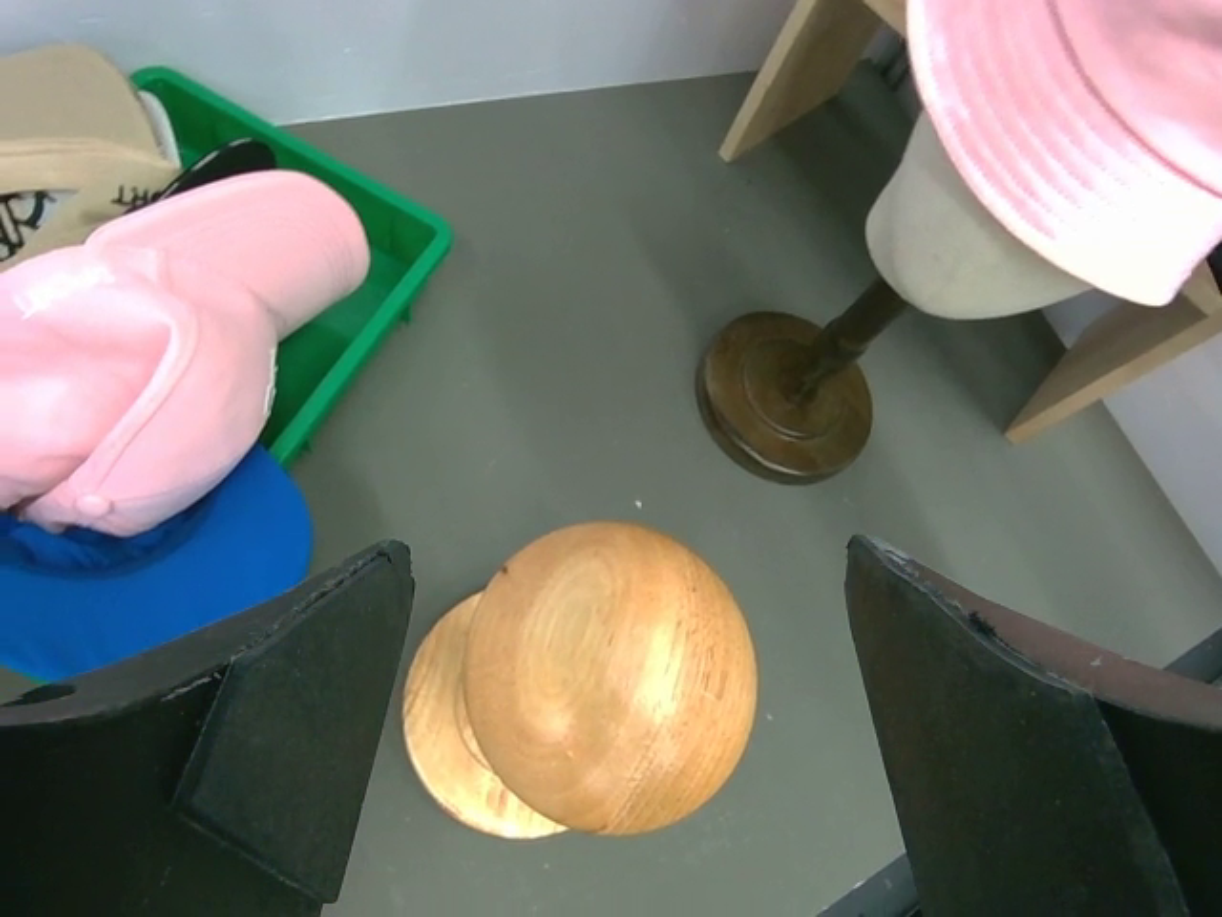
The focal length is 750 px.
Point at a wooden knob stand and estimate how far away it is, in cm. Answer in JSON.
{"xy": [579, 698], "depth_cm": 26.9}
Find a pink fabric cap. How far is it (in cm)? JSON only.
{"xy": [1075, 109], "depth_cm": 28.0}
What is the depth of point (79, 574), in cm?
37.4
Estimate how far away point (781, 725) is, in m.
0.53
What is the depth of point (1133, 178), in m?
0.28
